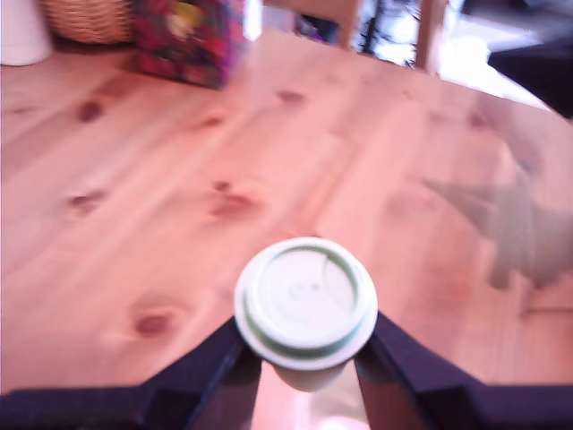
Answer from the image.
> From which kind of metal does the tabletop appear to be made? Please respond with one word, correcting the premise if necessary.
Wood
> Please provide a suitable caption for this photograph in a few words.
Pale capsule held above a wooden table
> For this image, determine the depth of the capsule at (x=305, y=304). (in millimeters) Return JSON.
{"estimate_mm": 90}
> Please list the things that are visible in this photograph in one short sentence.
A pale round capsule between dark gripper fingers, a knotty wooden table, a multicoloured patterned object, part of a woven basket and part of a white object are visible.
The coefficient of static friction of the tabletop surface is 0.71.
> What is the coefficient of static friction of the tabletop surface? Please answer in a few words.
It is 0.71.
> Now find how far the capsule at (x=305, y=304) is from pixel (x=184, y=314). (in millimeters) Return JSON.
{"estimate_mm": 231}
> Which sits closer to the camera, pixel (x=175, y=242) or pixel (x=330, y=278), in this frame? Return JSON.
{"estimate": "pixel (x=330, y=278)"}
